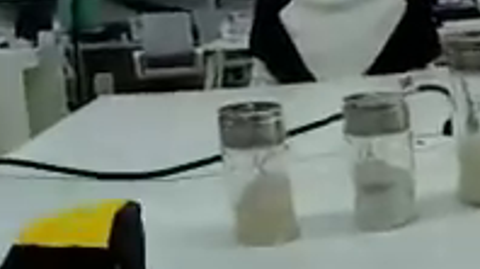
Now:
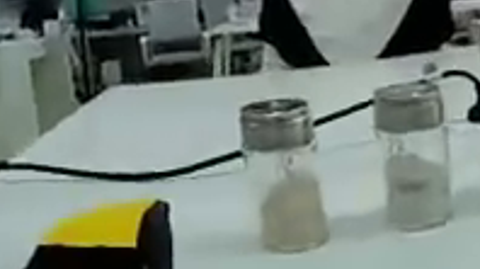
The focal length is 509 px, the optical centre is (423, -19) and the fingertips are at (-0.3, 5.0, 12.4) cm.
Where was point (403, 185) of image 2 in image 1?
[368, 186]
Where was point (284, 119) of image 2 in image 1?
[258, 119]
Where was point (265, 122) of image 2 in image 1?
[240, 121]
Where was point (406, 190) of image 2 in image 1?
[371, 191]
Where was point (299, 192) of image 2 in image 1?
[271, 191]
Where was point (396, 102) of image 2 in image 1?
[365, 108]
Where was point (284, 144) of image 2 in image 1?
[258, 142]
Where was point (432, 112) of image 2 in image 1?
[397, 117]
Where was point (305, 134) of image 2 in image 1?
[278, 134]
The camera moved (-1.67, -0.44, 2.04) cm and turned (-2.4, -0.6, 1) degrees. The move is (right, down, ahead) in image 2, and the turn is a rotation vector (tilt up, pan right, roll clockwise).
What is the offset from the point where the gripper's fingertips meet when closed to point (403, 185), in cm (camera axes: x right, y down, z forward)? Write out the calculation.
Same point in image 1: (368, 186)
Lens distortion: too large to triangulate
Depth by eye ≈ 29.5 cm
Right of the camera ≈ -1.2 cm
Down from the camera ≈ 12.5 cm
Offset = (right, down, depth) - fingertips = (-1.2, 12.5, 29.5) - (-0.3, 5.0, 12.4) = (-0.9, 7.5, 17.1) cm
Between the fingers? no
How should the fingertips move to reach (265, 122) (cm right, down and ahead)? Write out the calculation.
Same point in image 1: (240, 121)
Lens distortion: too large to triangulate
Depth by eye ≈ 27.4 cm
Right of the camera ≈ -9.0 cm
Down from the camera ≈ 8.0 cm
Offset = (right, down, depth) - fingertips = (-9.0, 8.0, 27.4) - (-0.3, 5.0, 12.4) = (-8.7, 3.0, 15.0) cm
Between the fingers? no
